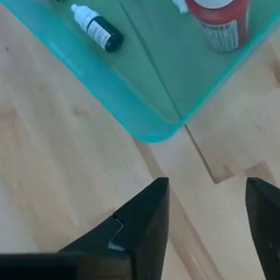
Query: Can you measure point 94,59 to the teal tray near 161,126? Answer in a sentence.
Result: Between point 94,59 and the teal tray near 161,126, the distance is 8.2 cm.
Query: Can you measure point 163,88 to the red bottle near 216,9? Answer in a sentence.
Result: Between point 163,88 and the red bottle near 216,9, the distance is 10.1 cm.
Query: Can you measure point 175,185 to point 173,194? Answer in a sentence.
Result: Between point 175,185 and point 173,194, the distance is 0.8 cm.
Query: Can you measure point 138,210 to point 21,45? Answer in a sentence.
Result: Between point 138,210 and point 21,45, the distance is 25.0 cm.
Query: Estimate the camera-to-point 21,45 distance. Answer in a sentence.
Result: Point 21,45 appears at a camera distance of 28.2 cm.
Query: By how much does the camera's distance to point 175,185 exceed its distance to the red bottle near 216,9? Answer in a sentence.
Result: From the viewpoint, point 175,185 is farther than the red bottle near 216,9 by approximately 9.9 cm.
